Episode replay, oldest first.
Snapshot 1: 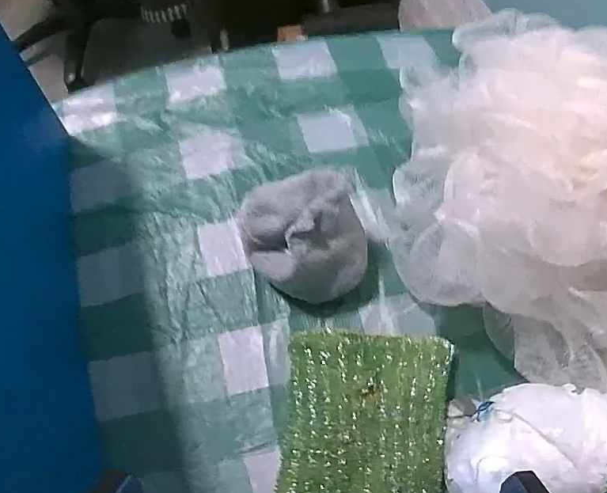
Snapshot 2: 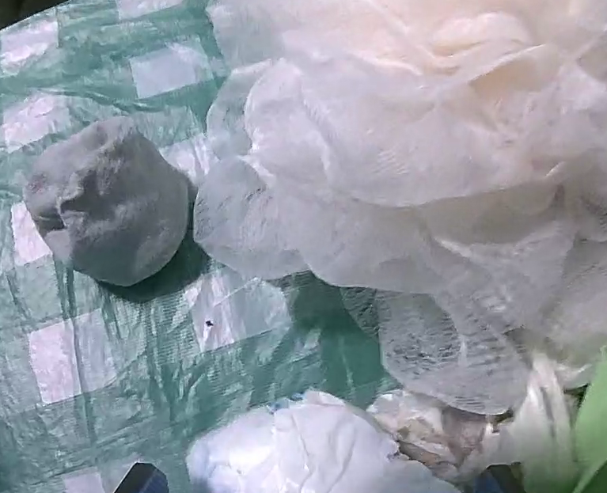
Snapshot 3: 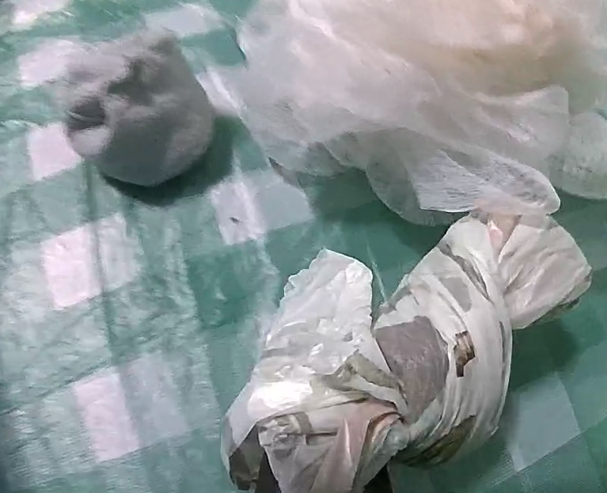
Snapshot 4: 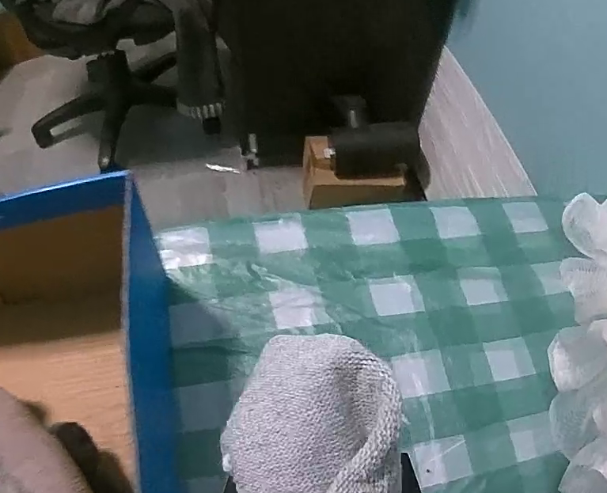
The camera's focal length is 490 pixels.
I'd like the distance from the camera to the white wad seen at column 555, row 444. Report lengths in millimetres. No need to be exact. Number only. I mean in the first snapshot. 141
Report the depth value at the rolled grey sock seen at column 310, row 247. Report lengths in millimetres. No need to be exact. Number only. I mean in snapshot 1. 205
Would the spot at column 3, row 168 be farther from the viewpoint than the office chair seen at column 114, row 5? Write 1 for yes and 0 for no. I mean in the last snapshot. 1
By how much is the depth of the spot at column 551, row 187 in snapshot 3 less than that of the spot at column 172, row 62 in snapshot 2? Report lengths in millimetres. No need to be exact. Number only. 72
